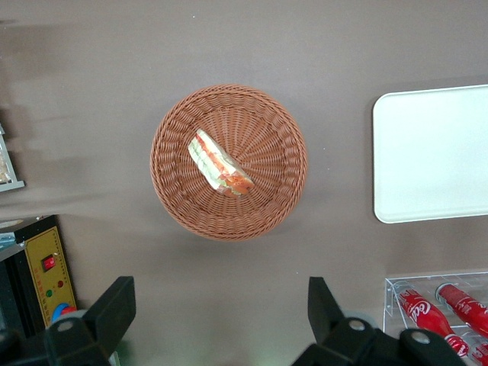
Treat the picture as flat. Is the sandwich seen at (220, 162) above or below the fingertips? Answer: The sandwich seen at (220, 162) appears above the fingertips in the picture.
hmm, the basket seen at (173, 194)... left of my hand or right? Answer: Relative to my fingers, the basket seen at (173, 194) is on my left.
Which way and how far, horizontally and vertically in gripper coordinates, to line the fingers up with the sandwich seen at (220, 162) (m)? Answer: The alignment correction needed for the sandwich seen at (220, 162) in the end effector's frame is 0.028 metres left and 0.038 metres up.
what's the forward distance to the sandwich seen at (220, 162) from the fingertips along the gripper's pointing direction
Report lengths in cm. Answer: The approach-axis offset between the TCP and the sandwich seen at (220, 162) is 34.5 centimetres.
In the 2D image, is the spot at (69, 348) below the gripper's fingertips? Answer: Yes.
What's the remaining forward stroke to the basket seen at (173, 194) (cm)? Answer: In the gripper's forward direction, the gap from the tips to the basket seen at (173, 194) measures 42.3 centimetres.
